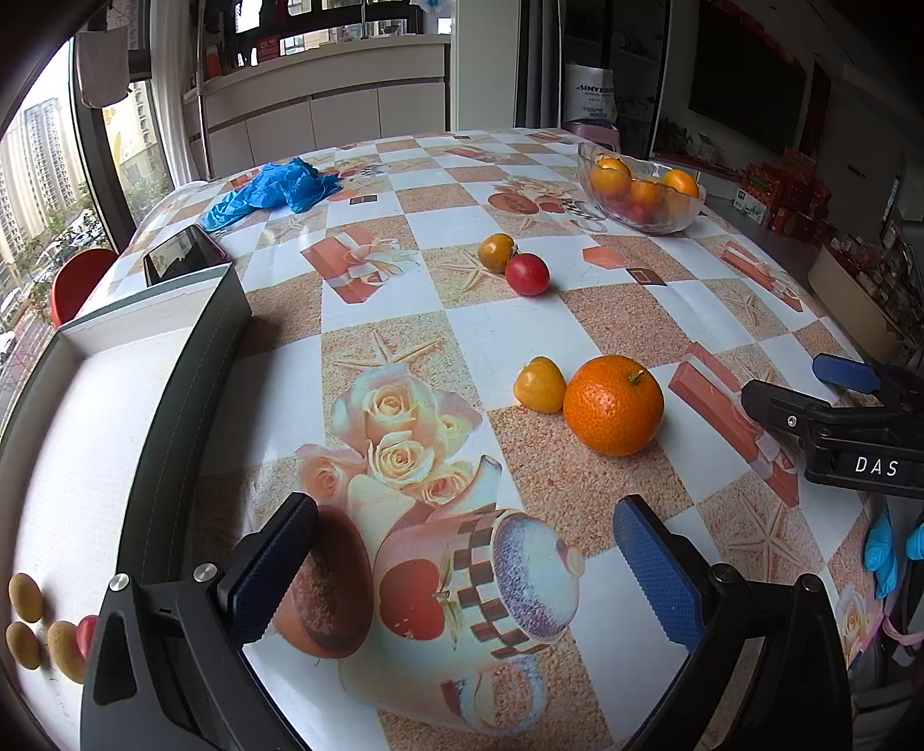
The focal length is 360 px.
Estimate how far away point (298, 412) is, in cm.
13.8
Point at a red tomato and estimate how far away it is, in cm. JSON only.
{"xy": [527, 272], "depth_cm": 17.4}
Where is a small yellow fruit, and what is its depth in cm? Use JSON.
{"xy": [540, 384], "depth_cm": 13.1}
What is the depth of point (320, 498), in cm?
11.5
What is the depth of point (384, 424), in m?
0.136
